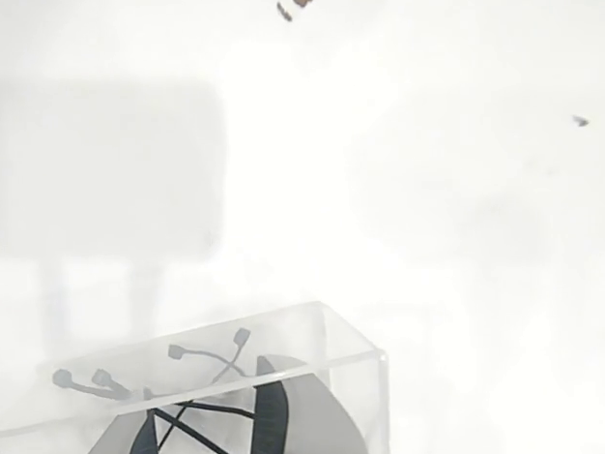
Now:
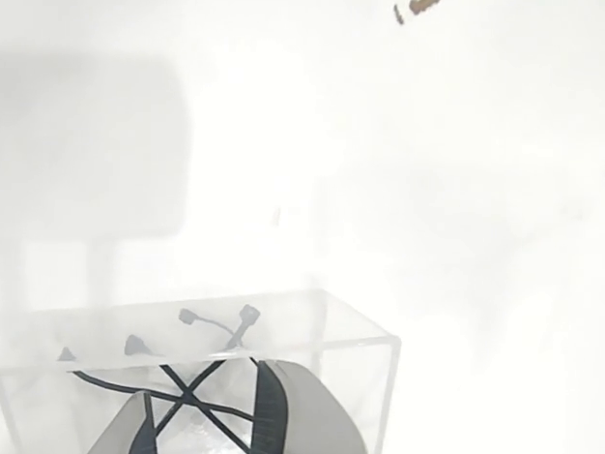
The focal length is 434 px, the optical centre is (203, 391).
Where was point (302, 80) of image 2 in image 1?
[210, 106]
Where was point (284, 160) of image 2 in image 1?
[210, 186]
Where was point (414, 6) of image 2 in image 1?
[309, 4]
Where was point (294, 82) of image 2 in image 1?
[202, 110]
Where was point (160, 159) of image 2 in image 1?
[89, 211]
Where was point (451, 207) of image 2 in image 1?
[402, 196]
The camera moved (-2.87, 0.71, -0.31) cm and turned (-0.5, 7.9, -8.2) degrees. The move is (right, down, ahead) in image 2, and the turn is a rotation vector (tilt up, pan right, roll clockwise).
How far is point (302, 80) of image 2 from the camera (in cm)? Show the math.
Same point in image 1: (210, 106)
Lens distortion: small
Without the rotation = (210, 106) rotated by (0.5, -7.9, 8.2) degrees = (191, 100)
Disparity in x = 191 - 302 = -111 px
Pixels from centre = 191 - 203 = -12 px
Depth = (focal length * move right - pixels from centre * move ahead) / disparity = (434 * (-2.87) - (-12) * (-0.31)) / (-111) = (-1245.58 - 3.72) / (-111) = -1249.3 / (-111) = 11.3 cm
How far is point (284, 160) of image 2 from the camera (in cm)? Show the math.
Same point in image 1: (210, 186)
Lens distortion: small
Without the rotation = (210, 186) rotated by (0.5, -7.9, 8.2) degrees = (180, 180)
Disparity in x = 180 - 284 = -104 px
Pixels from centre = 180 - 203 = -23 px
Depth = (focal length * move right - pixels from centre * move ahead) / disparity = (434 * (-2.87) - (-23) * (-0.31)) / (-104) = (-1245.58 - 7.13) / (-104) = -1252.71 / (-104) = 12.0 cm
